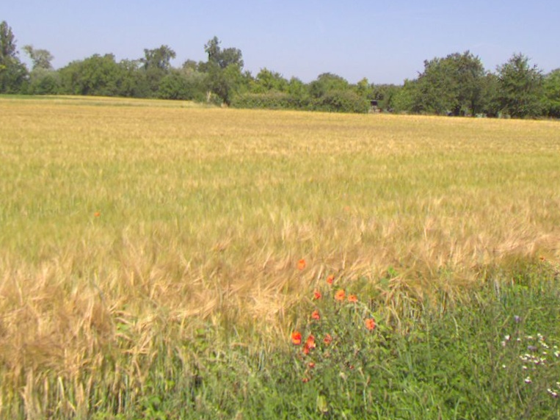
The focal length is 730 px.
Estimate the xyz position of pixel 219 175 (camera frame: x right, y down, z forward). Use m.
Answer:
(-1.21, -0.66, 14.39)

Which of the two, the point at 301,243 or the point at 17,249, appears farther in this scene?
the point at 301,243

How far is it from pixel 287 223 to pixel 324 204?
2358mm

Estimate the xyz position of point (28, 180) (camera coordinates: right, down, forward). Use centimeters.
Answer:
(-443, -50, 1265)

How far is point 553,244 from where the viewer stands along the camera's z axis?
7450mm

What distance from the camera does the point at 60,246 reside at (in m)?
6.32

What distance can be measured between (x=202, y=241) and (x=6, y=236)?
7.06 feet

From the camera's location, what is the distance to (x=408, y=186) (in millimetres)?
14818

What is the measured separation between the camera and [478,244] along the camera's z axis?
272 inches

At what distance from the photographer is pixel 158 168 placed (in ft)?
51.6

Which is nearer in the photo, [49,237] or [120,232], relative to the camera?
[49,237]

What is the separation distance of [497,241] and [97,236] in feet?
12.6

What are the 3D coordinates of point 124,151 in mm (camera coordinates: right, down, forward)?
(-4013, -1435, 18556)

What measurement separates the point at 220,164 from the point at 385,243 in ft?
33.9

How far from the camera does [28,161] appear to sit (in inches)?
586

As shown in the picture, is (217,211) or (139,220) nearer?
(139,220)

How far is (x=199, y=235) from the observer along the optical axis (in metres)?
7.19

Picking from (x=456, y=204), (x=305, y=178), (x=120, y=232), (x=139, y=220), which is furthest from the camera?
(x=305, y=178)

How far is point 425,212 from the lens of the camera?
407 inches

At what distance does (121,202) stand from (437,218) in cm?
443

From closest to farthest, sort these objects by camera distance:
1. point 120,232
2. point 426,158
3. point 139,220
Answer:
point 120,232 < point 139,220 < point 426,158

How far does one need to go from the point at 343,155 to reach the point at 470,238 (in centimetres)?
1367

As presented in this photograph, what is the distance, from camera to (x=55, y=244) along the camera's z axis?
6.33 m
